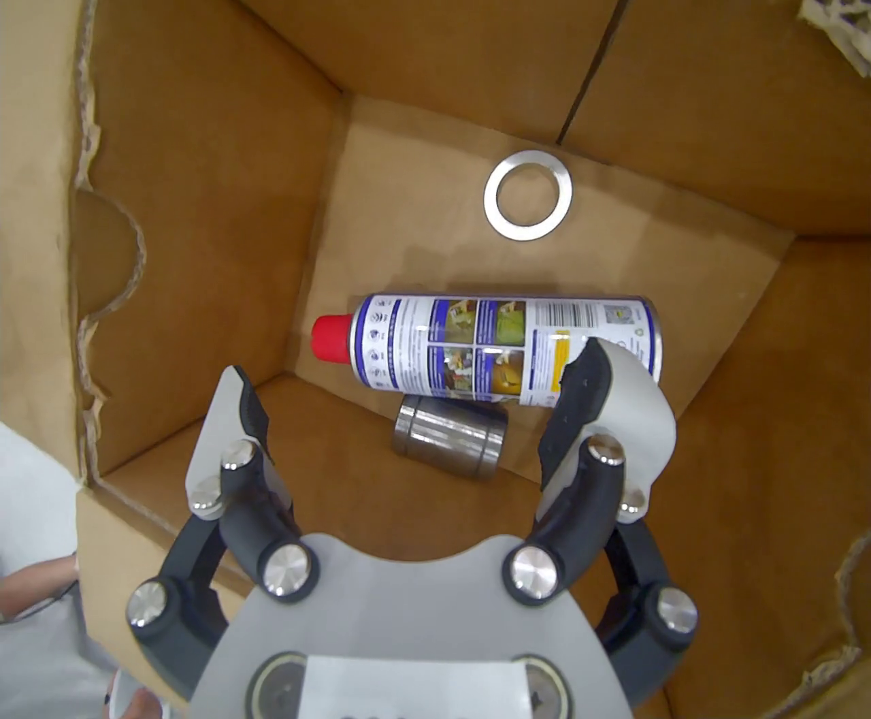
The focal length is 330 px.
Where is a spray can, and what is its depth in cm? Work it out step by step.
Pixel: (431, 345)
Edge pixels: (311, 348), (661, 352)
Span in pixels = sqrt((661 - 311)^2 + (352 - 348)^2) = 350 px
Physical span: about 20.3 cm
Depth = focal length * physical span / span in pixels = 330 * 20.3 / 350 = 19.1 cm
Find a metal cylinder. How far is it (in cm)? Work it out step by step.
Pixel: (454, 435)
Edge pixels: (395, 426), (501, 445)
Span in pixels = sqrt((501 - 395)^2 + (445 - 426)^2) = 108 px
Physical span: about 7.0 cm
Depth = focal length * physical span / span in pixels = 330 * 7.0 / 108 = 21.4 cm
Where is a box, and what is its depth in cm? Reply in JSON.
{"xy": [261, 165], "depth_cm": 17.4}
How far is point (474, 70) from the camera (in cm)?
13.2
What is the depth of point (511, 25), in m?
0.095
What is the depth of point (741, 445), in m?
0.157
